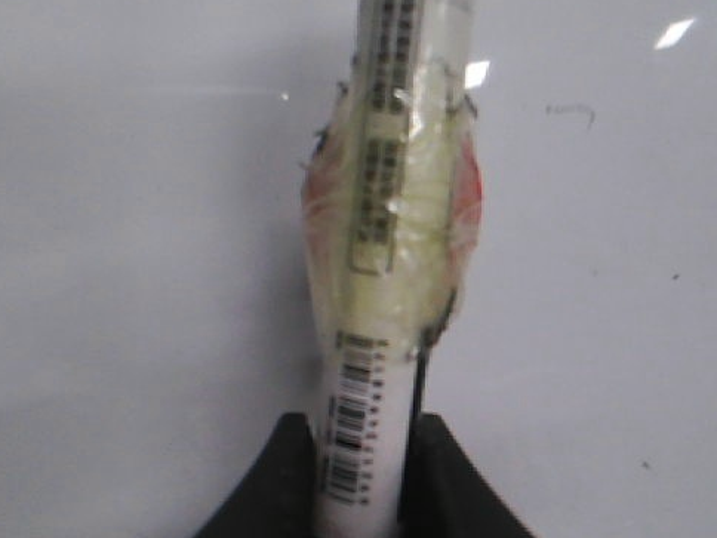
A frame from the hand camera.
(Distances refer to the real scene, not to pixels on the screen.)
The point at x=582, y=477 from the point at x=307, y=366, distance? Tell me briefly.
About 2.8 inches apart.
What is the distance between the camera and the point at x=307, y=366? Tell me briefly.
About 6.0 inches from the camera.
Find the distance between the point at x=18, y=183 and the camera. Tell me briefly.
It's roughly 5.4 inches from the lens.
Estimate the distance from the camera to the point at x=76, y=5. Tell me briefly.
It's roughly 5.3 inches from the lens.
